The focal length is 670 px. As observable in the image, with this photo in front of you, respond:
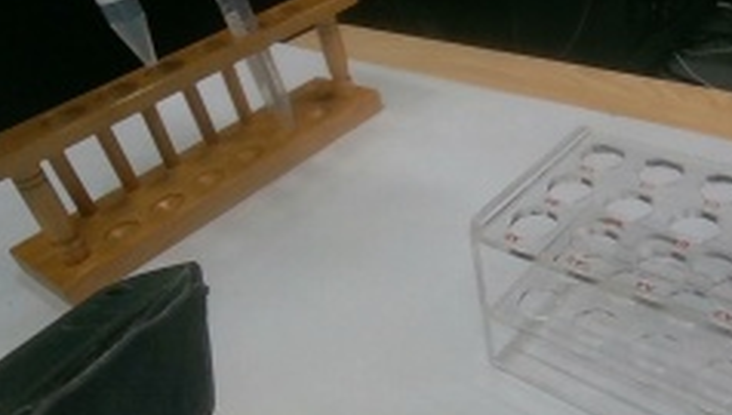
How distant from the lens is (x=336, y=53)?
1.541 ft

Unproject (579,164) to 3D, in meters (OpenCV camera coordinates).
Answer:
(0.082, -0.017, 0.248)

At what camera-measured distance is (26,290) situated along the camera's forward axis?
39.6 cm

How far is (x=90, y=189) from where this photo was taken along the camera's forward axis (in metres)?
0.484

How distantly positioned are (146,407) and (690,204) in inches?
7.70

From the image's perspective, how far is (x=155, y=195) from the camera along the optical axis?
423 millimetres

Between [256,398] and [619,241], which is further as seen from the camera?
[256,398]

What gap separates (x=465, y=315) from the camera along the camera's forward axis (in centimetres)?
29.7

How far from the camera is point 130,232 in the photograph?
1.298 feet

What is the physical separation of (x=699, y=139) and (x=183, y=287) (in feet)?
1.186

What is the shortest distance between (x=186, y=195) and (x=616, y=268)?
0.282 m

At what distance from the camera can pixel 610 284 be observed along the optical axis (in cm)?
19.6

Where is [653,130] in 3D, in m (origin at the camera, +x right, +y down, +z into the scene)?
(0.174, -0.047, 0.388)

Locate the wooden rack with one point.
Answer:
(176, 121)

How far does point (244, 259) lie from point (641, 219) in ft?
0.733

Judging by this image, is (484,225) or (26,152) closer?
(484,225)

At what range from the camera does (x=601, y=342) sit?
257mm

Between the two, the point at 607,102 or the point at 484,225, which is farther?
the point at 607,102
